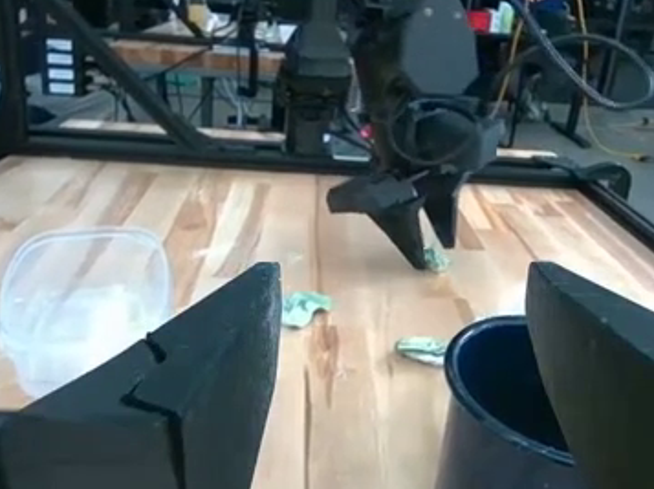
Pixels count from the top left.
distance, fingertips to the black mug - 4.3 in
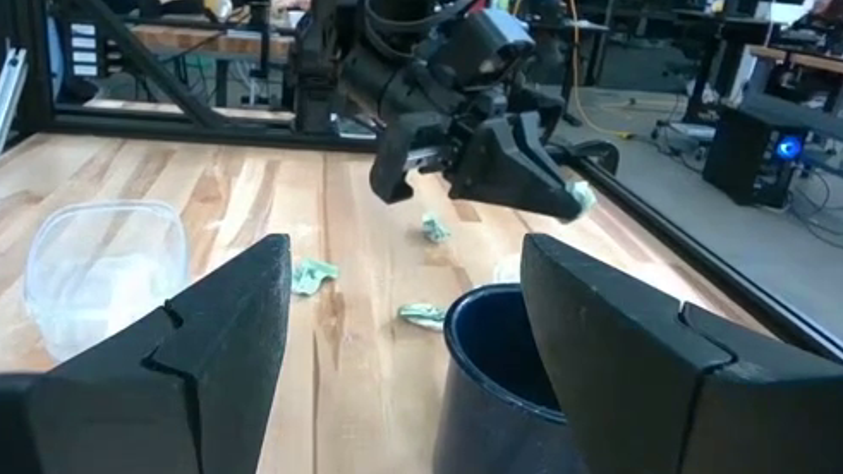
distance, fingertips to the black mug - 4.4 in
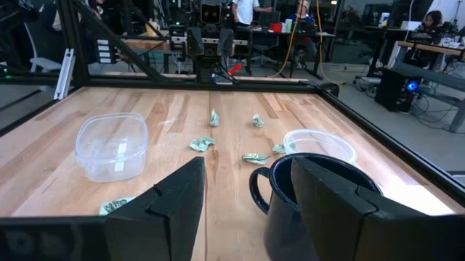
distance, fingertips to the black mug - 5.7 in
